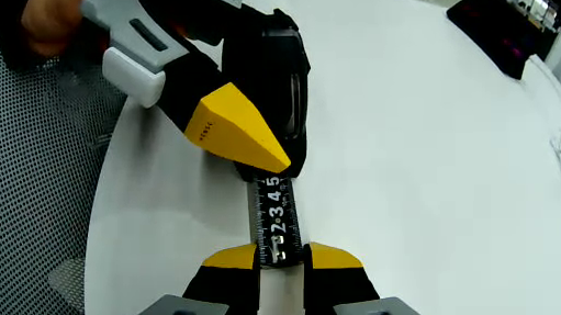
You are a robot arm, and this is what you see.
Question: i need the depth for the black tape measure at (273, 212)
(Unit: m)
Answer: The depth of the black tape measure at (273, 212) is 0.131 m.

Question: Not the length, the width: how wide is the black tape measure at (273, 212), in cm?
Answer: The real-world width of the black tape measure at (273, 212) is close to 2.7 cm.

